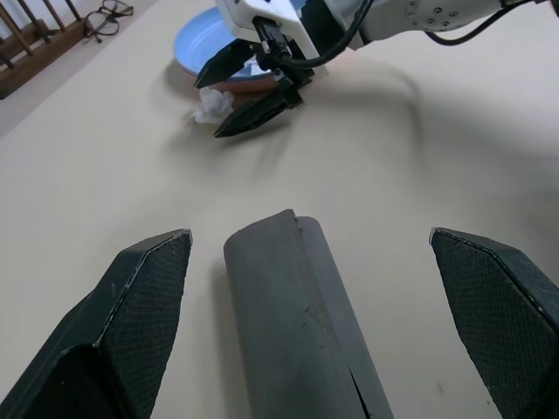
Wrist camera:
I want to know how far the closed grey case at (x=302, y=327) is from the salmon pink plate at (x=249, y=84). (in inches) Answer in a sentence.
The closed grey case at (x=302, y=327) and the salmon pink plate at (x=249, y=84) sit about 9.8 in from each other.

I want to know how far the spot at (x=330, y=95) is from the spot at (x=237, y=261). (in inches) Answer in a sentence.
The spot at (x=330, y=95) and the spot at (x=237, y=261) sit about 8.3 in from each other.

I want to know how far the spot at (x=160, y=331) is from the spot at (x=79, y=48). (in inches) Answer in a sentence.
The spot at (x=160, y=331) and the spot at (x=79, y=48) sit about 23.7 in from each other.

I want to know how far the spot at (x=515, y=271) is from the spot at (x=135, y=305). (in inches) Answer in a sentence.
The spot at (x=515, y=271) and the spot at (x=135, y=305) sit about 3.0 in from each other.

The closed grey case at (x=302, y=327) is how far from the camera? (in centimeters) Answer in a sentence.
The range from the camera to the closed grey case at (x=302, y=327) is 16.3 cm.

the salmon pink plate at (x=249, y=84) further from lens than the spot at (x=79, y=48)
No.

